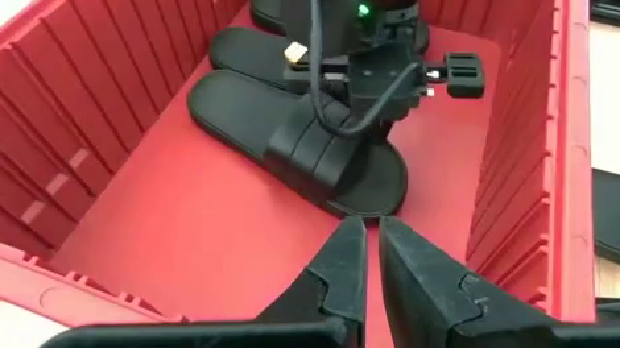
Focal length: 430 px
Query: At what distance from the camera does the spot at 533,244 appear?
1) 15.2 centimetres 2) 39.0 centimetres 3) 24.4 centimetres
Result: 3
Query: At what distance from the camera does the spot at 455,289 appear?
1) 11.8 centimetres 2) 6.7 centimetres
Result: 2
Query: At what distance from the camera does the spot at 178,128 appear?
1) 216.9 centimetres 2) 134.1 centimetres 3) 82.9 centimetres 4) 51.3 centimetres
Result: 4
Query: At what distance from the camera does the spot at 499,284 appear?
1) 9.3 centimetres 2) 16.2 centimetres 3) 5.3 centimetres 4) 28.3 centimetres
Result: 4
Query: At what distance from the camera does the spot at 405,255 appear?
1) 8.2 centimetres 2) 16.7 centimetres 3) 11.7 centimetres 4) 5.7 centimetres
Result: 1
Query: At what distance from the camera does the spot at 114,260 appear?
1) 42.6 centimetres 2) 69.6 centimetres
Result: 1
Query: Between the spot at 455,289 and the spot at 499,284, how far is it?
1) 48.9 centimetres 2) 193.0 centimetres 3) 24.6 centimetres 4) 97.1 centimetres
Result: 3
Query: Check whether the distance from the camera to the spot at 375,129 is below 72 centimetres.
1) Yes 2) No
Result: 1
